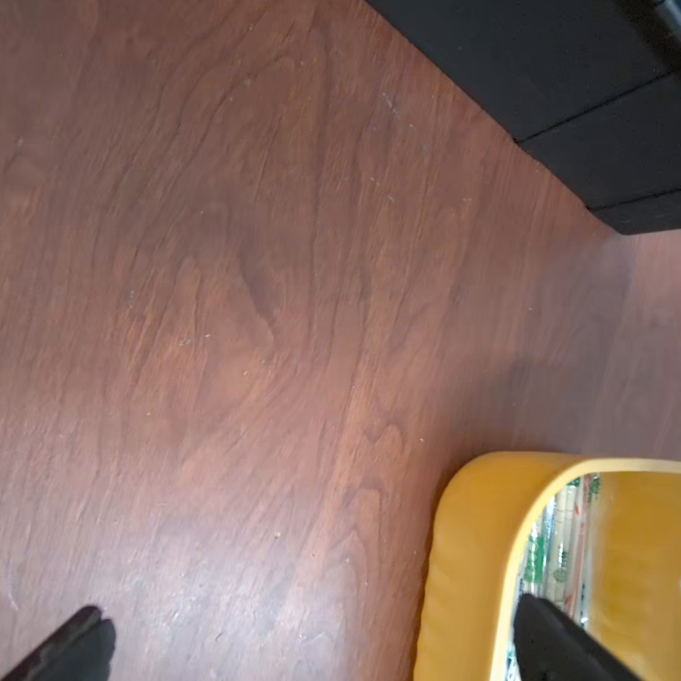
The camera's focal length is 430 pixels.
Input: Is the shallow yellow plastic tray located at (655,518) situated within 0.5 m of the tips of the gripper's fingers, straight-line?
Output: Yep.
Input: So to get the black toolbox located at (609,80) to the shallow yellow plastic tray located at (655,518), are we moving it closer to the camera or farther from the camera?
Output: Farther.
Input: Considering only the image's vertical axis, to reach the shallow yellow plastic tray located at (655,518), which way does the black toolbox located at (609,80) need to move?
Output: Down.
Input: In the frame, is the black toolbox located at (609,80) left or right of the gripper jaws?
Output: Right.
